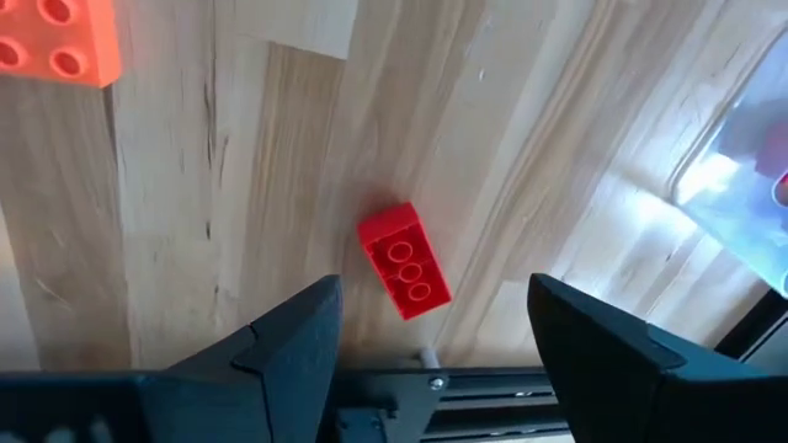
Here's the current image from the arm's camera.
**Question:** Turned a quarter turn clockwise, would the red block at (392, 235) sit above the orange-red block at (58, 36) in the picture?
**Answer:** No

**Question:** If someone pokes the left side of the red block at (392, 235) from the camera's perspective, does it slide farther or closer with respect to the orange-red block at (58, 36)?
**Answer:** Farther

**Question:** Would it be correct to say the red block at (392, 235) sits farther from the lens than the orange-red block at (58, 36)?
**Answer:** Yes

